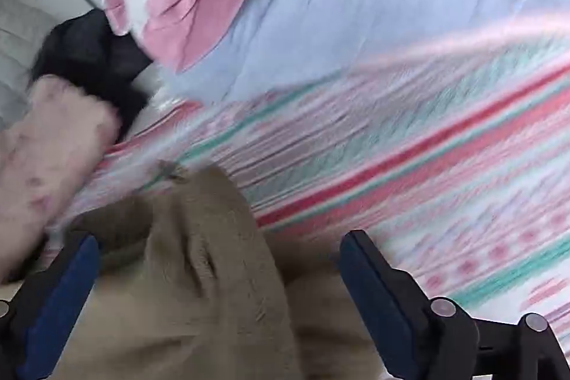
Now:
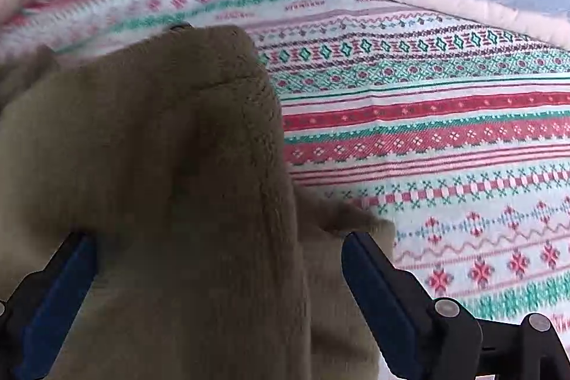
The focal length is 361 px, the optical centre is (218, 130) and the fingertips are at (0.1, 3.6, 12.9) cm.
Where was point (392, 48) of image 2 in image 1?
[380, 111]
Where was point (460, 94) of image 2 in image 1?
[439, 127]
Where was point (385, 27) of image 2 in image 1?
[372, 96]
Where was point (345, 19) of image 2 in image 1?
[340, 101]
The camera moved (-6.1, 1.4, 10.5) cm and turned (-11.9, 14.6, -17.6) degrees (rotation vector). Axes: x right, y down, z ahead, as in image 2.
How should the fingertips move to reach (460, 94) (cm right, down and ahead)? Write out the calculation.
In image 1: (439, 127)
Lens distortion: too large to triangulate
Depth by eye ~ 22.9 cm
Right of the camera ~ 18.5 cm
Down from the camera ~ -2.7 cm
From the fingertips = (right, down, depth) - fingertips = (18.5, -2.7, 22.9) - (0.1, 3.6, 12.9) = (18.4, -6.3, 10.0) cm
Would the fingertips close on that exact spot? no
